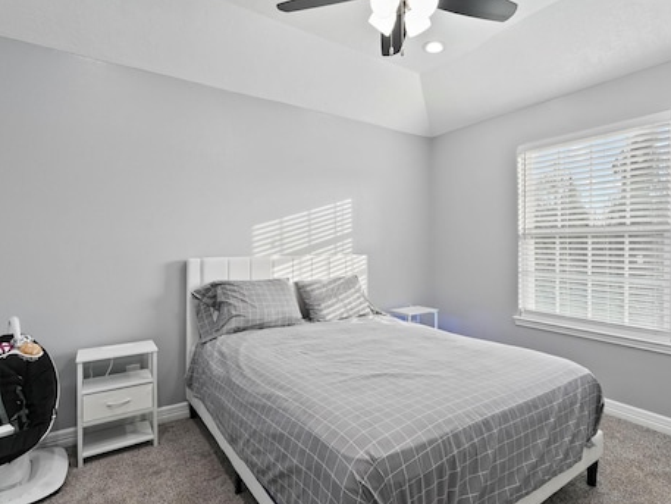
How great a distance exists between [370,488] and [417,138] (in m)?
3.94

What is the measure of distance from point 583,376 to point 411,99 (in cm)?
313

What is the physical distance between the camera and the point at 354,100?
12.3ft

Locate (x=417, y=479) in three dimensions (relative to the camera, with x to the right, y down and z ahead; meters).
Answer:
(0.27, 0.74, 1.24)

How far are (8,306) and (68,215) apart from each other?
2.12ft

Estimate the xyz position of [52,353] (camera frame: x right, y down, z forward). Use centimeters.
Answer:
(-180, 65, 273)

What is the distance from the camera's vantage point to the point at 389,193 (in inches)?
167

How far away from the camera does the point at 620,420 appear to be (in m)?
2.69

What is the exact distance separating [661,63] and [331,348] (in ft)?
9.82

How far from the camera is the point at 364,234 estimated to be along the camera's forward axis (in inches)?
160

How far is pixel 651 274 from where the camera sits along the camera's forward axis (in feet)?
8.51

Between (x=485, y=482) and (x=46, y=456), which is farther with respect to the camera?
(x=46, y=456)

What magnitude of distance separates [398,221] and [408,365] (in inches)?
99.6

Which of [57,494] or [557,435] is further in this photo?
[57,494]

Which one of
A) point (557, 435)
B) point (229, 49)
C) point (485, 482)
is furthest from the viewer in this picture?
point (229, 49)

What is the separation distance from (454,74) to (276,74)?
161 cm

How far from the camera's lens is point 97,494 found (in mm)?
2176

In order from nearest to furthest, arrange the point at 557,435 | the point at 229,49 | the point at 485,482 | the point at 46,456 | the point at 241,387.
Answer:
the point at 485,482
the point at 557,435
the point at 241,387
the point at 46,456
the point at 229,49

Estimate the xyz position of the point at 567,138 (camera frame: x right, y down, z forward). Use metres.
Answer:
(1.96, -0.95, 3.08)

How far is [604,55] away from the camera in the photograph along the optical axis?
265cm

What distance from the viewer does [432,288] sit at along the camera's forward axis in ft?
14.8

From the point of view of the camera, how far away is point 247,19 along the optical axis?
112 inches

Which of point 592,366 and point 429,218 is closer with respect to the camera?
point 592,366
